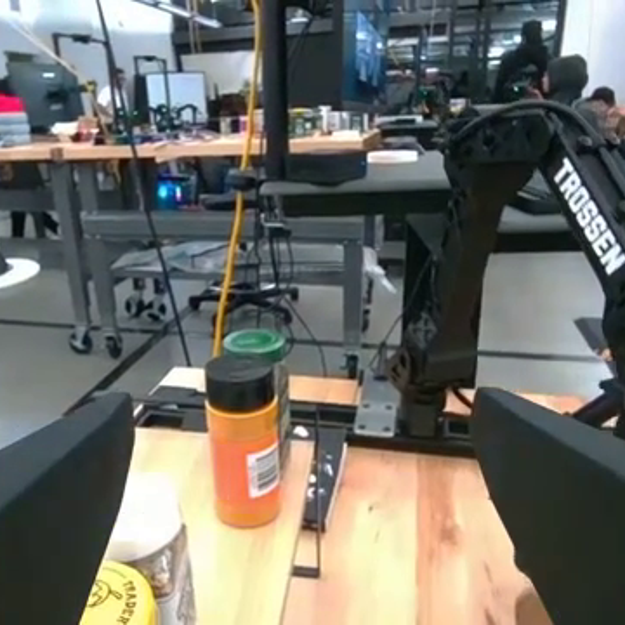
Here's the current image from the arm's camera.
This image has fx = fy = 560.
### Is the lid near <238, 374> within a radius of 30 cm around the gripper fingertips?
yes

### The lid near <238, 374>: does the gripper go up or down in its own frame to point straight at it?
down

